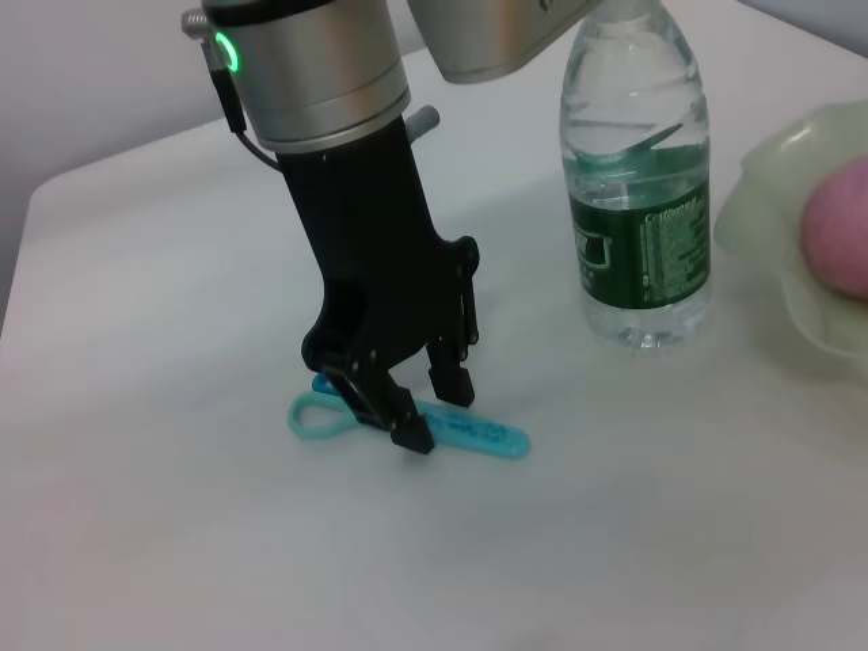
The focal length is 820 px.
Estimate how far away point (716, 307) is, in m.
0.399
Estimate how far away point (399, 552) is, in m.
0.330
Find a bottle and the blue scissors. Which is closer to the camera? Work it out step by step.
Bottle: pixel (634, 111), depth ≈ 31.5 cm
Blue scissors: pixel (453, 427), depth ≈ 36.6 cm
Compare the depths: 31.5 < 36.6
Answer: bottle
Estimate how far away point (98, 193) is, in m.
0.657
